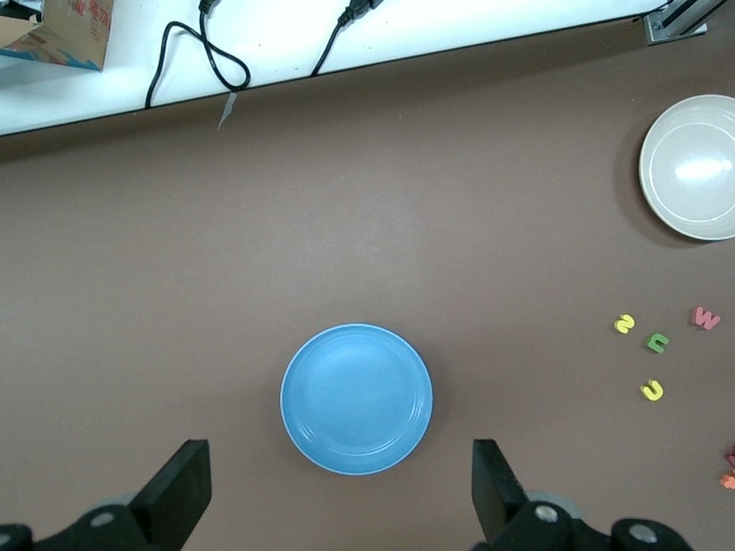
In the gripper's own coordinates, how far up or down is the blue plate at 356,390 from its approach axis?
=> 0.124 metres down
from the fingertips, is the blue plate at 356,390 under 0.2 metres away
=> Nope
